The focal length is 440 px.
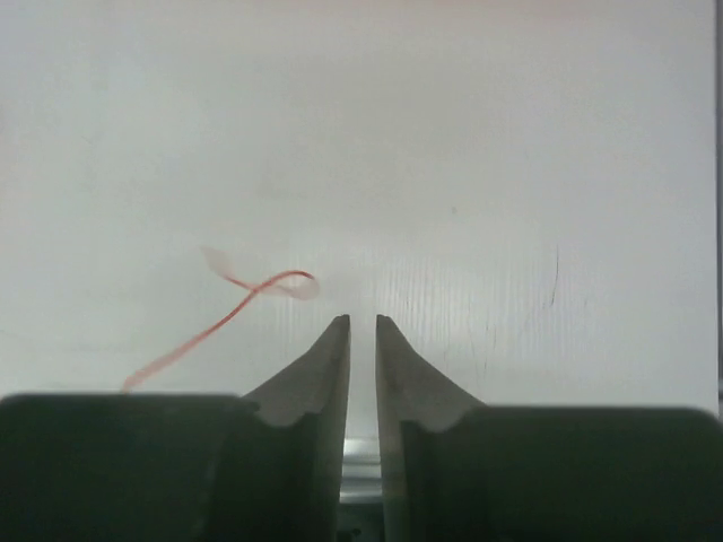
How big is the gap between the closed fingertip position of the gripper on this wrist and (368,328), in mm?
198

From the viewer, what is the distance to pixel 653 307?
36.2cm

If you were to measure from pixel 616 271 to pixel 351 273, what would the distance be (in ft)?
0.718

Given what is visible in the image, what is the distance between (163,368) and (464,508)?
34.7 centimetres

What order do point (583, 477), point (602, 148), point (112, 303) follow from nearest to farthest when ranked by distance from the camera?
point (583, 477) → point (112, 303) → point (602, 148)

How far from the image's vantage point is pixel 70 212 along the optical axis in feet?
1.110

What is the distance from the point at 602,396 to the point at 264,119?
1.167ft

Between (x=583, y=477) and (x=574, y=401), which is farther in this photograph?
(x=574, y=401)

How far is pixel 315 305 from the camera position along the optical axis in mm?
345

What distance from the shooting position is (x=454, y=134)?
363mm

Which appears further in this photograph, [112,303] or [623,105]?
[623,105]

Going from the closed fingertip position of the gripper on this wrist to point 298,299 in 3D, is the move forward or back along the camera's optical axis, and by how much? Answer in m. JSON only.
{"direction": "forward", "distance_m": 0.195}

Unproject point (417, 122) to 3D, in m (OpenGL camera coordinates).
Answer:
(0.041, 0.126, -0.362)

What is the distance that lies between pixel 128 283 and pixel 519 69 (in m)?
0.367

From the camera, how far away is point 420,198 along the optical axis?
0.356m

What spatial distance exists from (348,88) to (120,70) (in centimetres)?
18.5

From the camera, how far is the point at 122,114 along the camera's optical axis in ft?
1.138

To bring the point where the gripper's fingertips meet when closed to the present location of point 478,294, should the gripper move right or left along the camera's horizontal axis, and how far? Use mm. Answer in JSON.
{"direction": "right", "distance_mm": 90}

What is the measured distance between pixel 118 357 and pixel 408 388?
1.058 ft

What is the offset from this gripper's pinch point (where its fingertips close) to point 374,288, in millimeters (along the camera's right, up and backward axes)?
(7, 7, -199)

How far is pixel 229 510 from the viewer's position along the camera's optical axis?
35 millimetres

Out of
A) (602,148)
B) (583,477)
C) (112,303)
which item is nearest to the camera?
(583,477)

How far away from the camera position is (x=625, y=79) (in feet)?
1.259

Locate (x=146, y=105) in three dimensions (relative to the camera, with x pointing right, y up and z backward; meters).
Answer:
(-0.178, 0.136, -0.349)

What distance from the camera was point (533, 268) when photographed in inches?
14.09

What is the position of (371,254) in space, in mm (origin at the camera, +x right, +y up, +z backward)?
(3, 16, -350)

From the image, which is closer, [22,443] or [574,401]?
[22,443]
